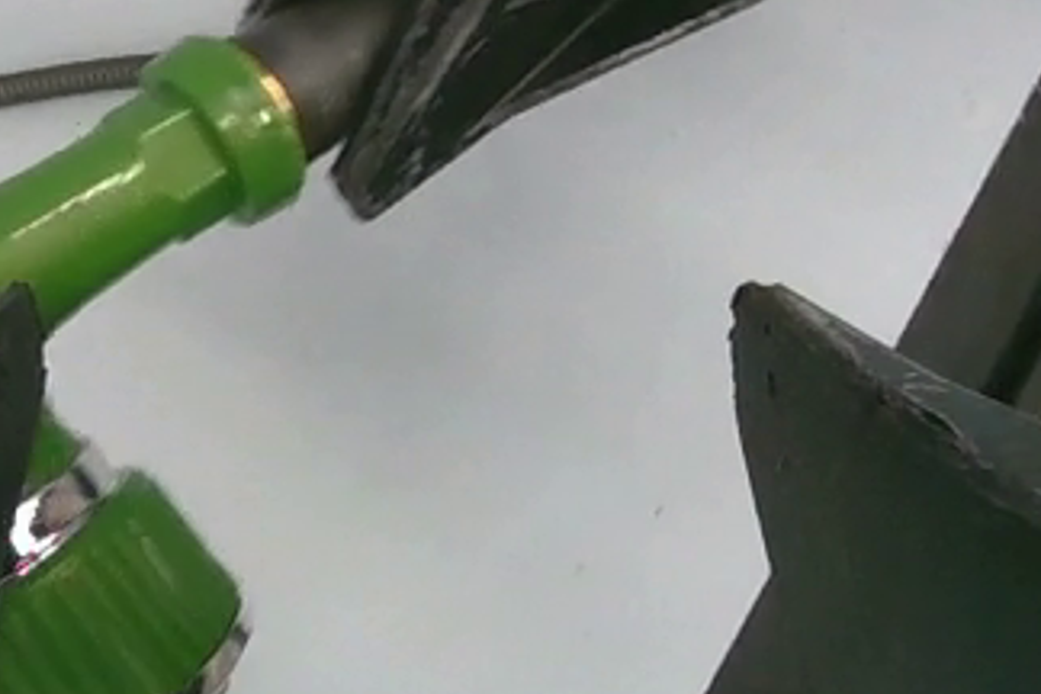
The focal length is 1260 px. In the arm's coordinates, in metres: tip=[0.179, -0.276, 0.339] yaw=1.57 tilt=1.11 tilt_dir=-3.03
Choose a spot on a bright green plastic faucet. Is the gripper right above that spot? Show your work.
Bright green plastic faucet: pixel (120, 624)
Where the gripper would land: (597, 423)
Error right in the picture ≈ -0.027 m
Error up in the picture ≈ -0.032 m
Picture right, in the arm's axes = (cos(yaw), sin(yaw)) = (cos(1.57), sin(1.57)) = (0.001, 1.000)
Picture up, in the arm's axes = (-sin(yaw), cos(yaw)) = (-1.000, 0.001)
Move = error right · picture right + error up · picture up = -0.027 · (0.001, 1.000) + (-0.032) · (-1.000, 0.001) = (0.032, -0.027) m
New position = tip + move = (0.179, -0.276) + (0.032, -0.027) = (0.211, -0.303) m
Distance to move = √(0.032² + (-0.027)²) = 0.042 m
Lined up (within 0.02 m)? 0.042 ≥ 0.02, so no
